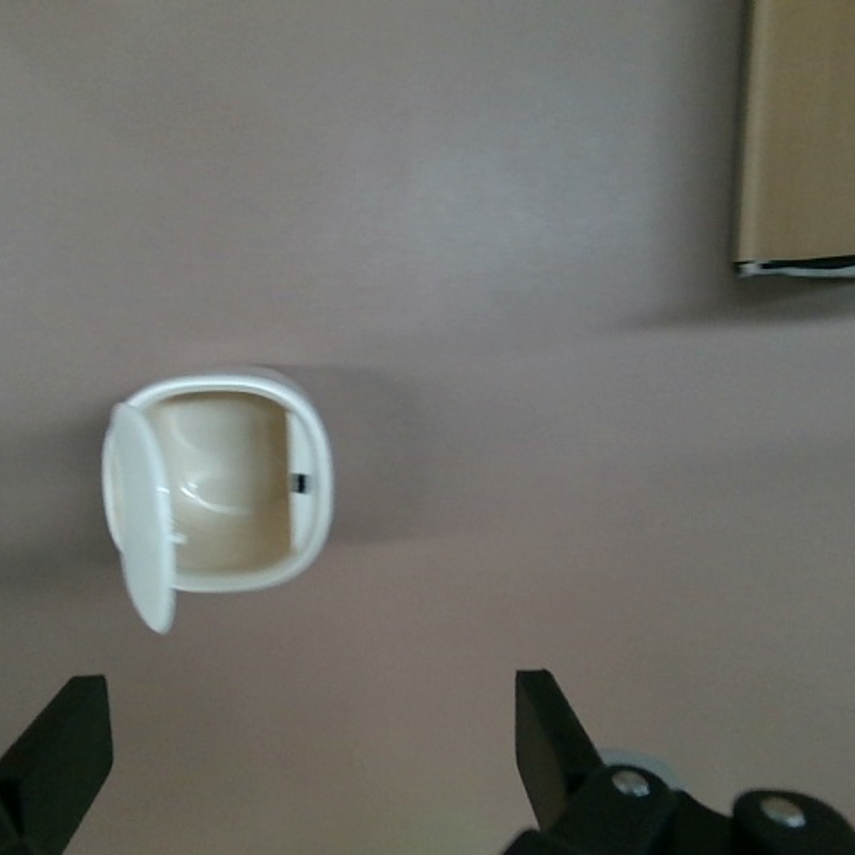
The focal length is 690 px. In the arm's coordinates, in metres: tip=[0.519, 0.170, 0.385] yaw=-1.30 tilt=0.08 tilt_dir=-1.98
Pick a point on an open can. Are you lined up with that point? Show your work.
Open can: at (323, 483)
Going straight down, the gripper lands at: (321, 445)
Error right in the image ≈ 0.001 m
Error up in the image ≈ -0.024 m
Image right, in the arm's axes = (cos(yaw), sin(yaw)) = (cos(-1.30), sin(-1.30)) = (0.267, -0.964)
Image up, in the arm's axes = (-sin(yaw), cos(yaw)) = (0.964, 0.267)
Move = error right × image right + error up × image up = 0.001 × (0.267, -0.964) + (-0.024) × (0.964, 0.267) = (-0.023, -0.007) m
Goal = tip + move = (0.519, 0.170) + (-0.023, -0.007) = (0.496, 0.163) m
Length of the move = √((-0.023)² + (-0.007)²) = 0.024 m
Lined up (within 0.02 m)? 0.024 ≥ 0.02, so no
